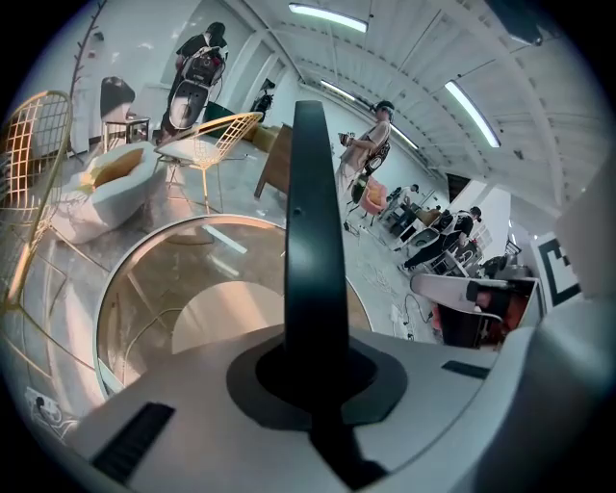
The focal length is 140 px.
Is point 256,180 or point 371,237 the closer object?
point 256,180

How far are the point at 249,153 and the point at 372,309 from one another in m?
3.17

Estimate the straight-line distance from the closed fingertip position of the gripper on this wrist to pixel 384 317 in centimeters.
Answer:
138.1

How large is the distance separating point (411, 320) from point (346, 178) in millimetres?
1796

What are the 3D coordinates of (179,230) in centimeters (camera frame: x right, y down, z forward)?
(-31.3, -4.1, 27.7)

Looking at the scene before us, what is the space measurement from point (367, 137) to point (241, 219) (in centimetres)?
162.7

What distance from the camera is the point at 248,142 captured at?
298.4cm

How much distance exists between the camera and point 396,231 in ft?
12.06

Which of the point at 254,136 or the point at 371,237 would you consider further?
the point at 254,136

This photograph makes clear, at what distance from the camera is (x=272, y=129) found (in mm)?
3076

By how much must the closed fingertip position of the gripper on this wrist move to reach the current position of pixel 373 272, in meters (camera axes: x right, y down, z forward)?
(0.735, 0.243, 1.500)

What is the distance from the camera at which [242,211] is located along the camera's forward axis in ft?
3.71

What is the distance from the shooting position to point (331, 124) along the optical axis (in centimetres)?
387.9

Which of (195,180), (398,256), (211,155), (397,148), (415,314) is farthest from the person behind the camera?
(397,148)

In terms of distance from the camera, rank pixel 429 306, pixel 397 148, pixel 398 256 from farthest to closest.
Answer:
1. pixel 397 148
2. pixel 398 256
3. pixel 429 306

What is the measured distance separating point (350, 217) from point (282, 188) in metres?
1.65

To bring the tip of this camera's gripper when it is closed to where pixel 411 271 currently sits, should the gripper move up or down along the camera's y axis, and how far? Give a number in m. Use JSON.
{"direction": "down", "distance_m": 0.393}

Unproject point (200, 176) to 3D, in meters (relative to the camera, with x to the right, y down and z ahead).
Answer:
(-1.093, -0.710, 1.161)

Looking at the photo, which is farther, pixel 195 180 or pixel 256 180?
pixel 256 180

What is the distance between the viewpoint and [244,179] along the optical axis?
156.0 centimetres

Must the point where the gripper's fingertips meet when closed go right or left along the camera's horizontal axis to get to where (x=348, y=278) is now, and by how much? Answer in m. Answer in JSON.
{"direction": "right", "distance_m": 0.346}

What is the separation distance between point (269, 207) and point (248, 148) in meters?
2.30

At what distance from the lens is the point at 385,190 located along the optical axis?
117.05 inches

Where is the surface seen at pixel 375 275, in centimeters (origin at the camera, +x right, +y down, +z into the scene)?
(76.0, 32.8, 159.1)

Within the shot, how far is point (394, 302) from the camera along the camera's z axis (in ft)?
4.61

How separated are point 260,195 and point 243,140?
2927mm

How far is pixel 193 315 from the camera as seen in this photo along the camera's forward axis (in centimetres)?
37.6
